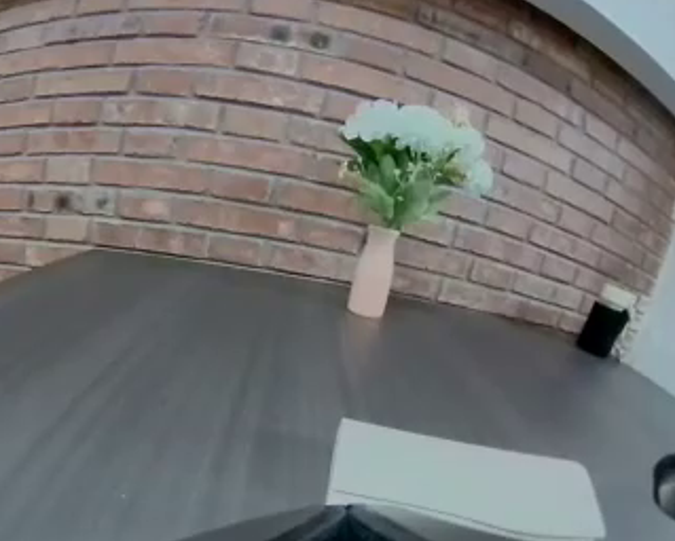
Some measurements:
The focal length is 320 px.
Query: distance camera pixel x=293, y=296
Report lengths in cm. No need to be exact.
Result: It's roughly 48 cm from the lens.
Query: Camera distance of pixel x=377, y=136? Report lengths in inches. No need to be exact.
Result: Roughly 14 in from the viewpoint.
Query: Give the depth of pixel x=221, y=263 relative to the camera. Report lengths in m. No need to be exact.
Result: 0.60 m.
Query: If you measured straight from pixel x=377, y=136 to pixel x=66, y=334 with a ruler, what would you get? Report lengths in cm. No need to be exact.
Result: Around 38 cm, point to point.
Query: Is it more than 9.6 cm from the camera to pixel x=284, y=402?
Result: Yes
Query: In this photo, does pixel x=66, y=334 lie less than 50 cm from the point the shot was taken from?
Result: Yes
